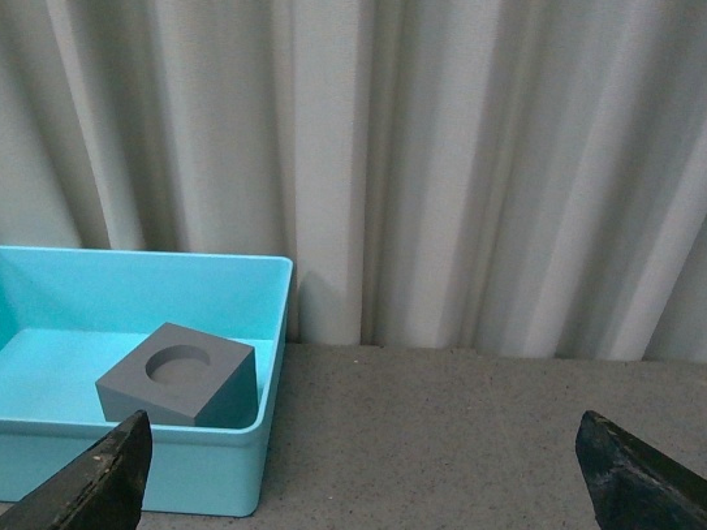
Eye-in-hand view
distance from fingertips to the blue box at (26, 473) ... 35.2 centimeters
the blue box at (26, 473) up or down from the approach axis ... down
